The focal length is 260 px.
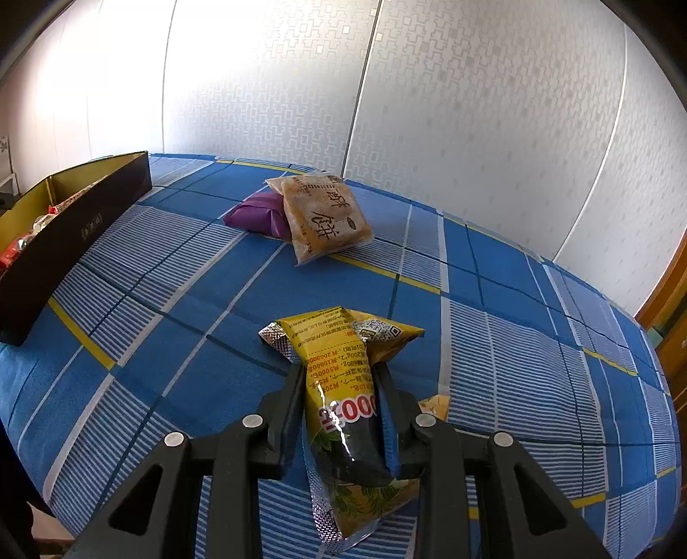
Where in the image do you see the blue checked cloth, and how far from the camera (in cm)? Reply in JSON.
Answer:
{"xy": [172, 301], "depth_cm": 14.6}

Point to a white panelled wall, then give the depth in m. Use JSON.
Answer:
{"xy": [387, 95], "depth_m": 0.277}

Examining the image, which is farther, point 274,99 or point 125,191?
point 274,99

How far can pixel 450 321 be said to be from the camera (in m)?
0.18

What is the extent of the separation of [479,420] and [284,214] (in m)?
0.20

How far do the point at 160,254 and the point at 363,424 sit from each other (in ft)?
0.64

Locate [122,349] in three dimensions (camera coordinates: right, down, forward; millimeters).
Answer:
(-126, 30, 114)

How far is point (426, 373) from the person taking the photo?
5.60 inches

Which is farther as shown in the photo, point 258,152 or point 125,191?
point 258,152

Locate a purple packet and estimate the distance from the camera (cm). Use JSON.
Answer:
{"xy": [260, 215], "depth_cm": 19.7}

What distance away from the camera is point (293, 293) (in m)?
0.17

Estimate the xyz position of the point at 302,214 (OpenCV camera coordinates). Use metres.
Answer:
(-0.026, -0.061, 0.185)

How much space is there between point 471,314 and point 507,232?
26.1cm

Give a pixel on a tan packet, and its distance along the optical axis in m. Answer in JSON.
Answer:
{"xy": [324, 217], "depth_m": 0.192}

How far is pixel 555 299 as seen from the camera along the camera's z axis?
0.23 metres

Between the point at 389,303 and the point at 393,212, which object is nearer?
the point at 389,303

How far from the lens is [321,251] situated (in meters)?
0.19

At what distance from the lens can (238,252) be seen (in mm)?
191

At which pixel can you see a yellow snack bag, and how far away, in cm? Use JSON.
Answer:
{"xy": [344, 387], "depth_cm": 9.3}

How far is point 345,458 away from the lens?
0.08 m

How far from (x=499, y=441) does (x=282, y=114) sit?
0.44 meters

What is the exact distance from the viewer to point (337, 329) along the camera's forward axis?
11.2 centimetres
